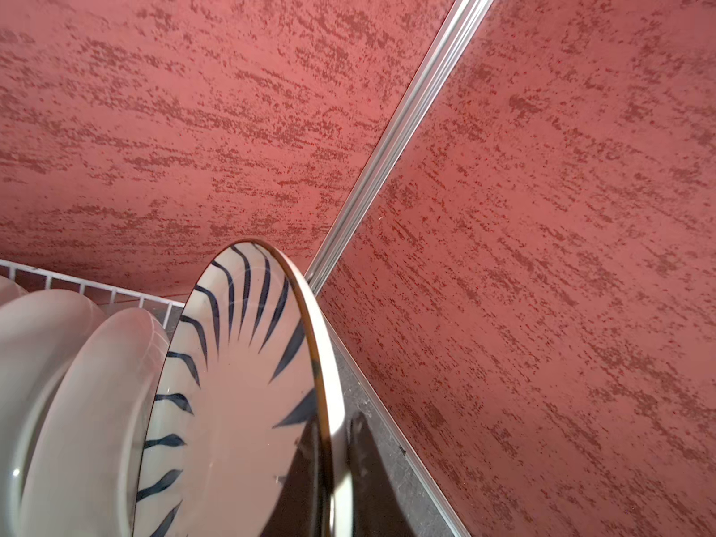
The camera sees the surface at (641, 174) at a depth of 35.3 cm.
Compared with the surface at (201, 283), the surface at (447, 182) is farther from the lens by 30.7 cm.
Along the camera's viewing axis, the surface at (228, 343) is 16.7 cm out.
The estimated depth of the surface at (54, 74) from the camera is 21.4 cm.
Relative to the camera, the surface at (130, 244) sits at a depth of 35.1 cm.
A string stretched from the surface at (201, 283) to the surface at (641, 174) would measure 44.9 cm.
